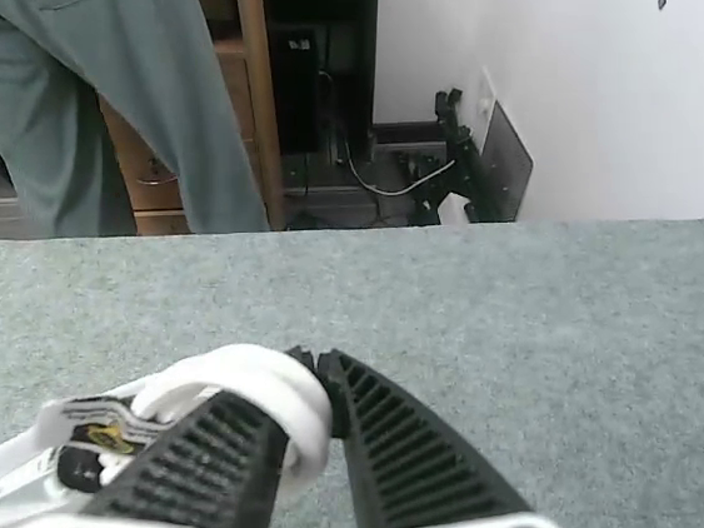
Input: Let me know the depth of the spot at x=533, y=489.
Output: 39.3 cm
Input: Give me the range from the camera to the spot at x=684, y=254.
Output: 53.4 cm
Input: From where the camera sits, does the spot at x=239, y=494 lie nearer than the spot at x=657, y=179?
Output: yes
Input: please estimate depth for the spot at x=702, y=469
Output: 40.0 cm
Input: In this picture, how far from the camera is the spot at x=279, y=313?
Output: 49.7 cm
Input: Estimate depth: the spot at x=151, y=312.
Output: 50.1 cm
